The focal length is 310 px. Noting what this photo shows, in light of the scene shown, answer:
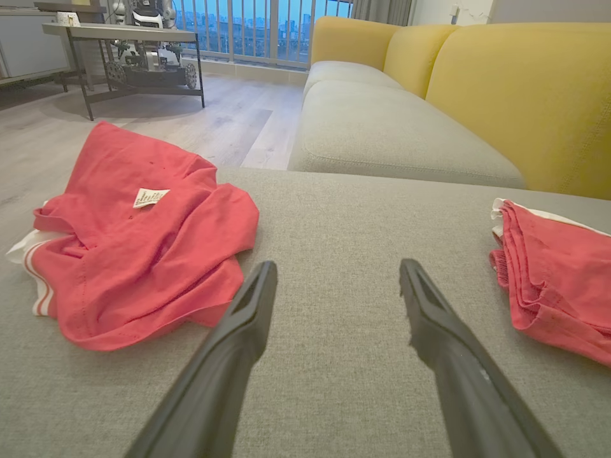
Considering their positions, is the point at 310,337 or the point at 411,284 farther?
the point at 310,337

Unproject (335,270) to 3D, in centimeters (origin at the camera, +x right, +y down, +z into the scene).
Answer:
(2.7, 3.7, 28.0)

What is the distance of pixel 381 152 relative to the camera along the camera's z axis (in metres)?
0.696

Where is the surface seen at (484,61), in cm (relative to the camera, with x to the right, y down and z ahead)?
(61.2, -57.7, 101.7)

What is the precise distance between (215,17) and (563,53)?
383.6 centimetres

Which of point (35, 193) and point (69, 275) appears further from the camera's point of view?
point (35, 193)

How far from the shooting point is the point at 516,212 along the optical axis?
11.04 inches

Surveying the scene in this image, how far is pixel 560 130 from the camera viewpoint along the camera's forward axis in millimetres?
648

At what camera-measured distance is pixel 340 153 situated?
69.1 centimetres

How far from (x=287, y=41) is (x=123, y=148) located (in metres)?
3.905

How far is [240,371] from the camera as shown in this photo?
0.246 feet

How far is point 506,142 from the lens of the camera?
835 millimetres

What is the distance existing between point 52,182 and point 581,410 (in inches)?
61.23

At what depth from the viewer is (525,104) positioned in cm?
77.8

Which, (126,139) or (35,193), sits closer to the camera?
(126,139)

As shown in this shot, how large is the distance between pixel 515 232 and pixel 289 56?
4013mm

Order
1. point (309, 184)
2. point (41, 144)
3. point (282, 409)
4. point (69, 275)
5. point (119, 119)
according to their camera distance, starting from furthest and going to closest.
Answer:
point (119, 119)
point (41, 144)
point (309, 184)
point (69, 275)
point (282, 409)

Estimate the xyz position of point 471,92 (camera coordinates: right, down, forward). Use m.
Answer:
(0.596, -0.492, 1.072)

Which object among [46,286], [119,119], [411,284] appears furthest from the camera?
[119,119]

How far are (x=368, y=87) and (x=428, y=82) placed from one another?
17.66 inches

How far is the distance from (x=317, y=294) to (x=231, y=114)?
2.182 metres

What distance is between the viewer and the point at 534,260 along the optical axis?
23.7cm

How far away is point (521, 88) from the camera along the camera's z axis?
0.799 meters
